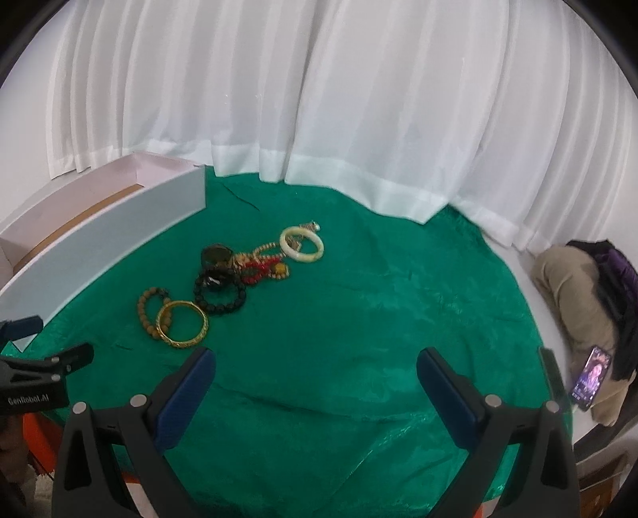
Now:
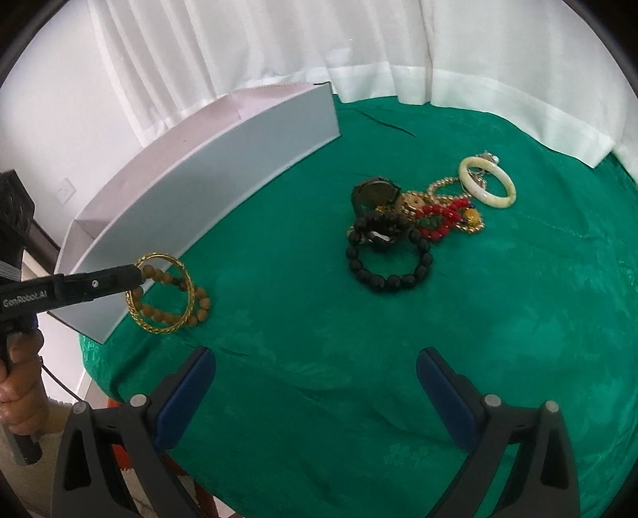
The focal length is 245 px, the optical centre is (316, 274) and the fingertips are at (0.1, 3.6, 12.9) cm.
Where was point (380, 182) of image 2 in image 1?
[219, 247]
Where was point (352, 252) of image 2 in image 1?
[196, 290]
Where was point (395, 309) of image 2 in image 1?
[220, 324]
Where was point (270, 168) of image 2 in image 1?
[152, 229]
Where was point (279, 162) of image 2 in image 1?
[159, 225]
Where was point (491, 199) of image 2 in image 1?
[299, 257]
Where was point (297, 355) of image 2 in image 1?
[162, 348]
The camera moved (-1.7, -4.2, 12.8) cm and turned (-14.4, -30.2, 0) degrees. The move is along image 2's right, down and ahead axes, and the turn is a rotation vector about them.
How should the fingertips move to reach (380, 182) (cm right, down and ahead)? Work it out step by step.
Same point in image 1: (219, 247)
Lens distortion: too large to triangulate
Depth ≈ 21.1 cm
Right of the camera ≈ 6.0 cm
Down from the camera ≈ -8.5 cm
From the fingertips = (right, down, depth) − fingertips = (6.0, -8.5, 21.1) − (0.1, 3.6, 12.9) = (5.9, -12.1, 8.2) cm
Would the fingertips close on that exact spot? no
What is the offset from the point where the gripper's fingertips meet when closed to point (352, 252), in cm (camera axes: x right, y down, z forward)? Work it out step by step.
Same point in image 1: (196, 290)
Lens distortion: too large to triangulate
Depth ≈ 20.3 cm
Right of the camera = (x − centre x) × depth ÷ focal length = (352 − 316) × 20.3 ÷ 245 = 3.0 cm
Down from the camera = (y − centre y) × depth ÷ focal length = (252 − 274) × 20.3 ÷ 245 = -1.8 cm
From the fingertips = (right, down, depth) − fingertips = (3.0, -1.8, 20.3) − (0.1, 3.6, 12.9) = (2.9, -5.4, 7.4) cm
Would the fingertips close on that exact spot? no
